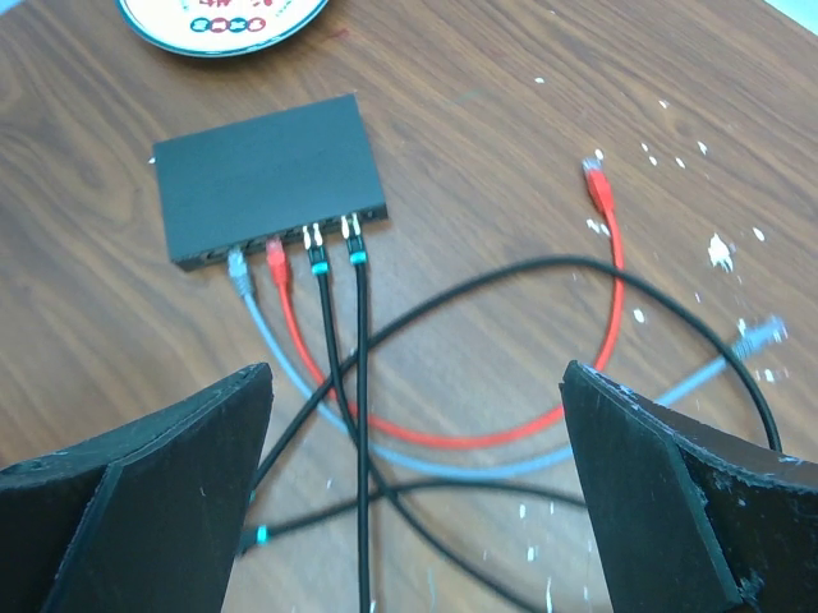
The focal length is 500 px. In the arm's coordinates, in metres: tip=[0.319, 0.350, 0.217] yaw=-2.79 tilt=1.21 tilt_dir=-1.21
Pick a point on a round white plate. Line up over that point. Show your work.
Round white plate: pixel (200, 28)
Going straight down, the gripper lands at: (420, 437)
Gap right in the image ≈ -0.191 m
Gap up in the image ≈ 0.339 m
Image right, in the arm's axes = (cos(yaw), sin(yaw)) = (cos(-2.79), sin(-2.79)) = (-0.939, -0.344)
Image up, in the arm's axes = (-sin(yaw), cos(yaw)) = (0.344, -0.939)
Move = gap right × image right + gap up × image up = -0.191 × (-0.939, -0.344) + 0.339 × (0.344, -0.939) = (0.296, -0.253) m
New position = tip + move = (0.319, 0.350) + (0.296, -0.253) = (0.615, 0.097) m
Length of the move = √(0.296² + (-0.253)²) = 0.389 m
Lined up to begin with (within 0.02 m)? 0.389 ≥ 0.02, so no
